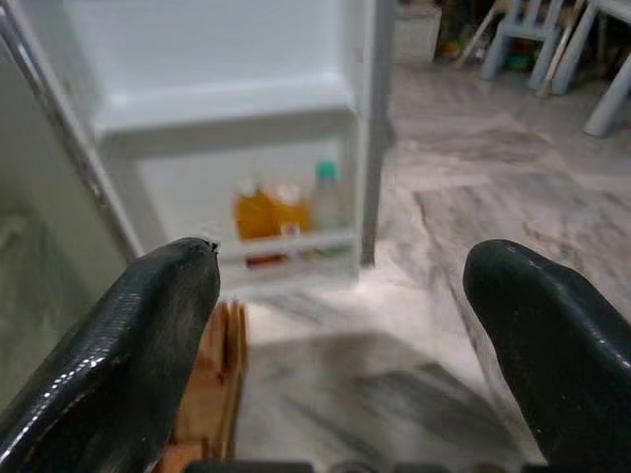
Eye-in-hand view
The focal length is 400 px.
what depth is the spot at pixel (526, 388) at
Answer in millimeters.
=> 79
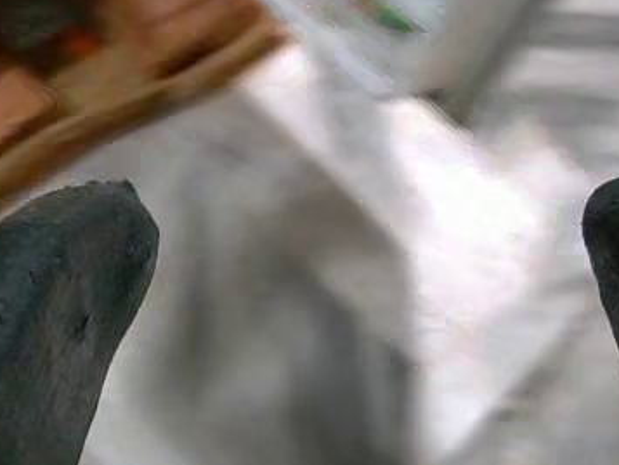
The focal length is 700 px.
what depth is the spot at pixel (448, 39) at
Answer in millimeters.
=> 517
